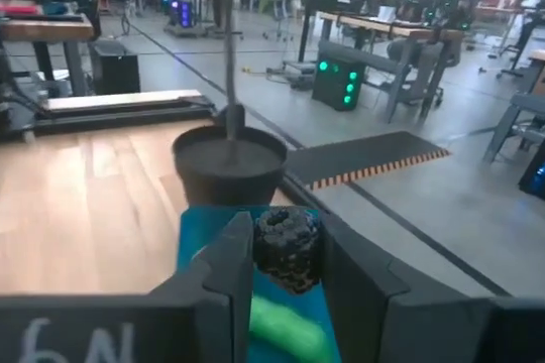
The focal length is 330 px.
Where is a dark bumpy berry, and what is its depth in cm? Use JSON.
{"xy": [288, 246], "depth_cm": 9.5}
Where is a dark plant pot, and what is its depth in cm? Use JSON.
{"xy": [216, 183], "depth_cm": 29.7}
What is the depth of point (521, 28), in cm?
444.1
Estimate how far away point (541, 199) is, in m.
2.239
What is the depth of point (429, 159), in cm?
262.4
